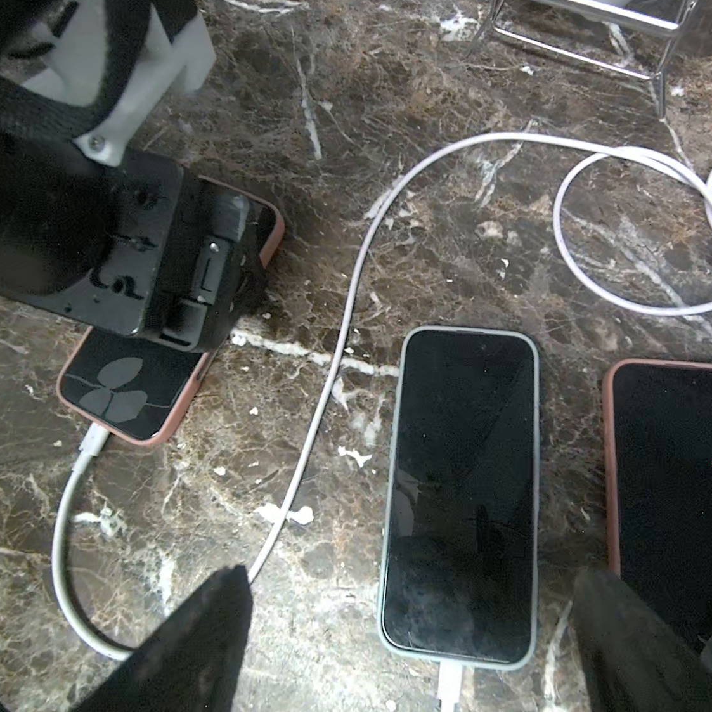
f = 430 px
left/right shift for the pink phone located at (x=127, y=380) ... 15.5 cm to the left
forward distance from the fingertips along the gripper's pointing direction to the pink phone located at (x=127, y=380) ... 13.7 cm
